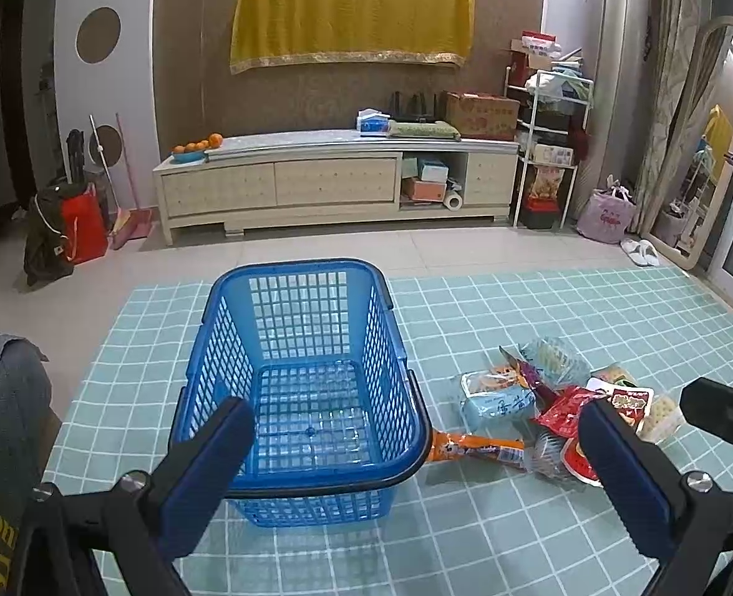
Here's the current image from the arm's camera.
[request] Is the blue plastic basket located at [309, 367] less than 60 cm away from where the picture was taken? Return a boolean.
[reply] true
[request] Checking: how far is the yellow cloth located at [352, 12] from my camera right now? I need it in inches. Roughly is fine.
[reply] 54 in or so.
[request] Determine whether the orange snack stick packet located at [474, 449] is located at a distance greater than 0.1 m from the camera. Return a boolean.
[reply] true
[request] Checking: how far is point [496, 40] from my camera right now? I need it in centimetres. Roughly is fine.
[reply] I'd say 154 cm.
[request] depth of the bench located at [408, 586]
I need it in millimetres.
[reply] Roughly 233 mm.
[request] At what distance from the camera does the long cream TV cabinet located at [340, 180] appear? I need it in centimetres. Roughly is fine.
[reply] 159 cm, roughly.
